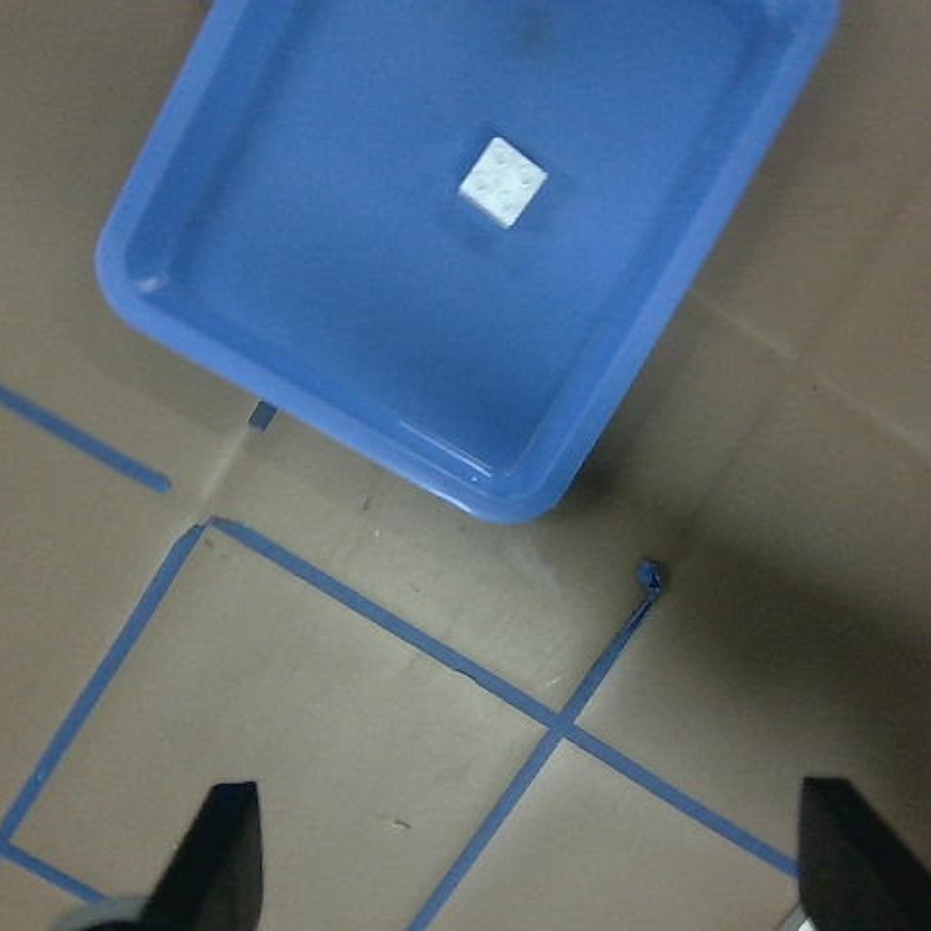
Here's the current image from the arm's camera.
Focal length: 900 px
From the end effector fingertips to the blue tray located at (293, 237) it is 37.7 centimetres.
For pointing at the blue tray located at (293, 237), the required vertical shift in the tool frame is up.
